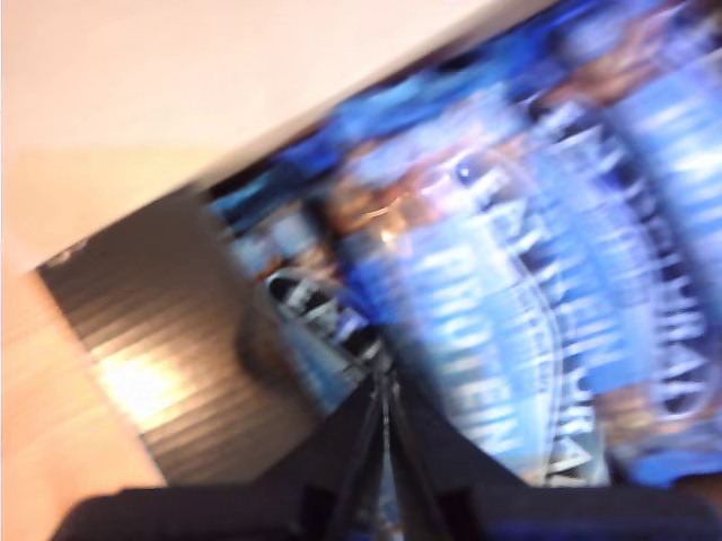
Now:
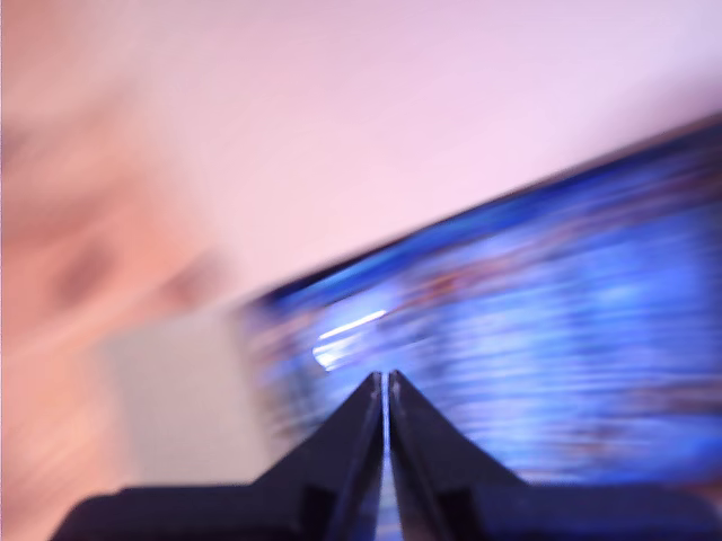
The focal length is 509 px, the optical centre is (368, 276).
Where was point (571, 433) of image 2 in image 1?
hidden
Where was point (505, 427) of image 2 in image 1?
hidden
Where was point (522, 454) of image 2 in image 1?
hidden
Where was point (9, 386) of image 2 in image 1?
out of view
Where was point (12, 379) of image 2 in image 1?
out of view
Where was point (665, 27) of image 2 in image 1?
out of view
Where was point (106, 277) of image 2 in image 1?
out of view
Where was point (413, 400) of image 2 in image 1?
on the gripper
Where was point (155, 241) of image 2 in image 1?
out of view
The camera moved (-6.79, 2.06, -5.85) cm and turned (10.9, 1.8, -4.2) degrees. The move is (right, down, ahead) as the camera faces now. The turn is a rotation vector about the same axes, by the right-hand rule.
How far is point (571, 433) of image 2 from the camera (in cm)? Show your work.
Same point in image 1: hidden, so can't triangulate
Depth ≈ 18.4 cm
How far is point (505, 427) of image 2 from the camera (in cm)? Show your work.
Same point in image 1: hidden, so can't triangulate
Depth ≈ 18.5 cm
